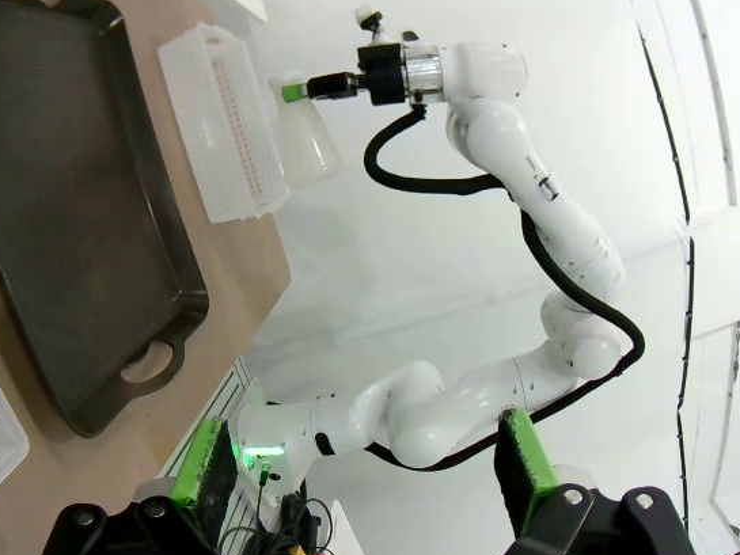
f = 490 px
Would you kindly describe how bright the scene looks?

Brightly and fairly evenly lit.

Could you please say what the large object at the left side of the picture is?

It is a dark, rectangular tray with a handle.

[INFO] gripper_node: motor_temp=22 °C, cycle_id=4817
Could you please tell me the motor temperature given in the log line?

22 °C

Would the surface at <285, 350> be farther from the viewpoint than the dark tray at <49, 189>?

Yep

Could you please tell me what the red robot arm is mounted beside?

The robot arm is actually white rather than red, and its base is beside the brown table.

